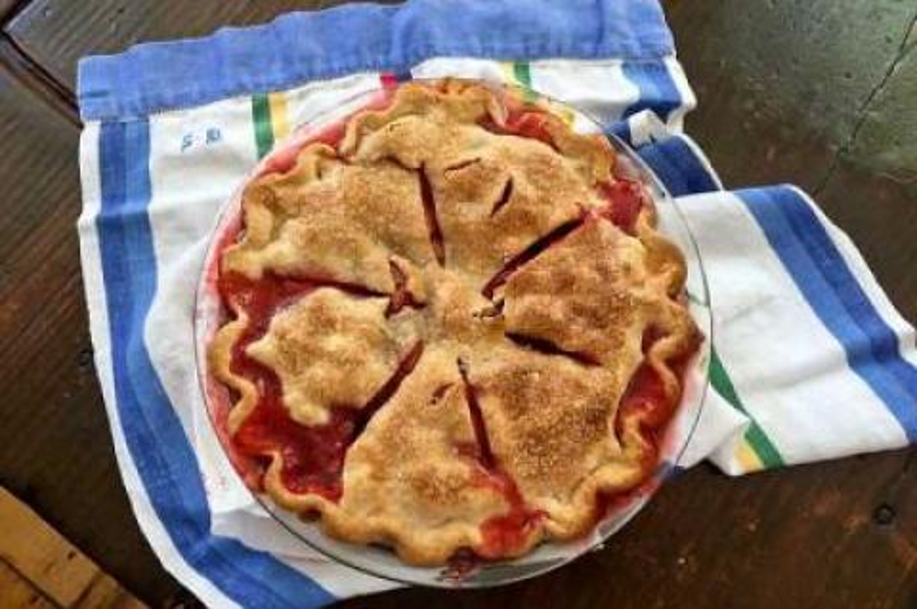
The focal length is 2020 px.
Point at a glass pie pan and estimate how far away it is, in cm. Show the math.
Location: (547, 550)
Edge pixels: (195, 321), (700, 405)
Apparent size = √((700 - 195)² + (405 - 321)²) = 512 px
Real size ≈ 24.3 cm
Distance from the camera = focal length × real size / apparent size = 2020 × 24.3 / 512 = 95.9 cm
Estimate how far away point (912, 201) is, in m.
1.096
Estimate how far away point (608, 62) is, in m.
1.102
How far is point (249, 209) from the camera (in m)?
0.976
